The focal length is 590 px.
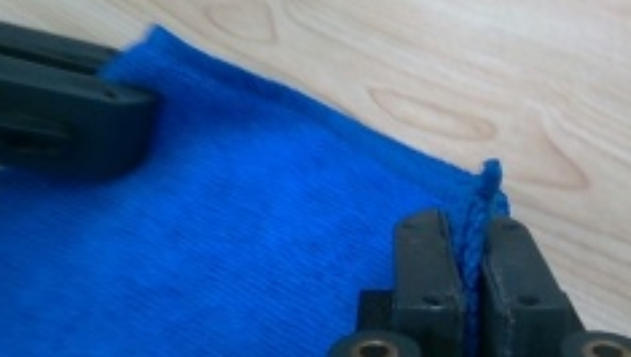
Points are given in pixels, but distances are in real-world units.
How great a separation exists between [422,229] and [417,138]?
4.9 cm

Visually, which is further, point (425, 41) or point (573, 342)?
point (425, 41)

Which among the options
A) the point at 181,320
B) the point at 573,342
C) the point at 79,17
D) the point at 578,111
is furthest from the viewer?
the point at 79,17

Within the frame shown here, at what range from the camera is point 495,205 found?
0.370 ft

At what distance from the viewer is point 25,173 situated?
0.16 m

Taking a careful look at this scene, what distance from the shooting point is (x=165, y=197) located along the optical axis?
136mm

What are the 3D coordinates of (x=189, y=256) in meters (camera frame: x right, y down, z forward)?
(-0.025, 0.016, 0.121)

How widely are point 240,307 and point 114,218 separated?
0.04 m

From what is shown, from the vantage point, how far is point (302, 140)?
13.8 centimetres

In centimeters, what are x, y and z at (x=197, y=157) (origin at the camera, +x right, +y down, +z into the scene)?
(-2.7, -0.5, 14.2)

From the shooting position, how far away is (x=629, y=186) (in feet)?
0.39

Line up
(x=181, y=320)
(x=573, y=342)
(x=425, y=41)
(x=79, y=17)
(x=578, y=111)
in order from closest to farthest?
(x=573, y=342) → (x=181, y=320) → (x=578, y=111) → (x=425, y=41) → (x=79, y=17)

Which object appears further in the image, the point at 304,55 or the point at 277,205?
the point at 304,55

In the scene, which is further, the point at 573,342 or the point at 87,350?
the point at 87,350

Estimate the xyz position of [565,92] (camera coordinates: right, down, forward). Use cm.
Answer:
(6.2, -2.1, 13.8)

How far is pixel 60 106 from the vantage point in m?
0.14

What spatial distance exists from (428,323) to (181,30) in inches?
5.76

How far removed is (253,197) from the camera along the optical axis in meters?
0.13

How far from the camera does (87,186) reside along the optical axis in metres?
0.15

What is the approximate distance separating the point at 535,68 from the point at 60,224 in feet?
0.39

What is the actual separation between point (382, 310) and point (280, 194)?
4.6 cm

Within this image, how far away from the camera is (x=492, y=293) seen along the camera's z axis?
76mm
